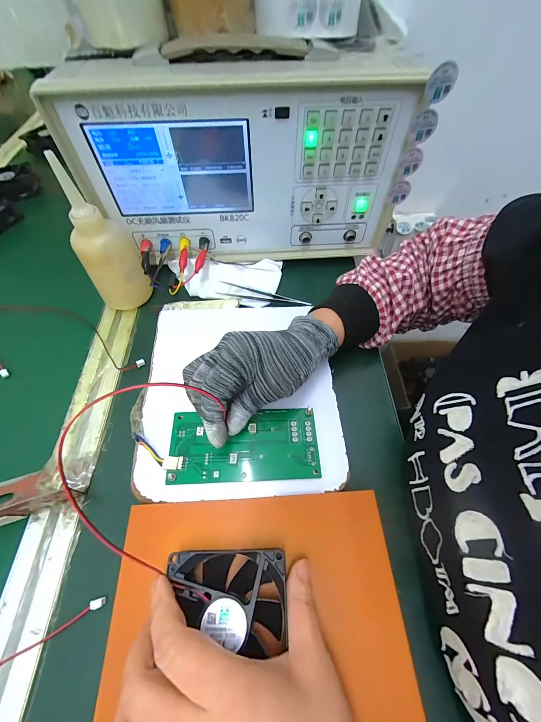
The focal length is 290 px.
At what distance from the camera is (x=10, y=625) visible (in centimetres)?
21.2

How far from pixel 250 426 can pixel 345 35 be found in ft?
1.306

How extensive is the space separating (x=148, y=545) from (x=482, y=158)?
687 millimetres

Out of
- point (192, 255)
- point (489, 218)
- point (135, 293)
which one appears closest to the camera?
point (489, 218)

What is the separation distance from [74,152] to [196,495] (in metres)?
0.351

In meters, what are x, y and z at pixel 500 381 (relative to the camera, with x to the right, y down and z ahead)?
(0.158, 0.014, 0.196)

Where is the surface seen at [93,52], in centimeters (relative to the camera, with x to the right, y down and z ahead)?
(-17.6, -30.6, 28.4)

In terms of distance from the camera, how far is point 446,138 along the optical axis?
16.83 inches

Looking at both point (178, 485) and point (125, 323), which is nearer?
point (178, 485)

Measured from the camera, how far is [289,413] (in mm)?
281

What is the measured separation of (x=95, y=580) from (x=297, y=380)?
0.737ft

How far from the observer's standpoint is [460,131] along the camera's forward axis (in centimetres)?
41.3

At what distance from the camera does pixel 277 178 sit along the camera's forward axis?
0.340 metres

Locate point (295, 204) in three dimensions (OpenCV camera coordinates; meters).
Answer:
(0.030, -0.187, 0.342)

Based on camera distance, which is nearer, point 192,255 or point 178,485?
point 178,485

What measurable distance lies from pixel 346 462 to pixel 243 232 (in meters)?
0.299

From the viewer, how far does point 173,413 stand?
27.9 centimetres

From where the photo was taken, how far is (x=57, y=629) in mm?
208

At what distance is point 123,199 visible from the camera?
0.326 m

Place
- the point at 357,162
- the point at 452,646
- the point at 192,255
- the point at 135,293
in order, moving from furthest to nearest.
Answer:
1. the point at 192,255
2. the point at 135,293
3. the point at 357,162
4. the point at 452,646

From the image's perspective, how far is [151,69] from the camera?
0.863ft

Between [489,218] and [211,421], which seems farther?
[489,218]

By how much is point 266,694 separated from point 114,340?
0.340 meters
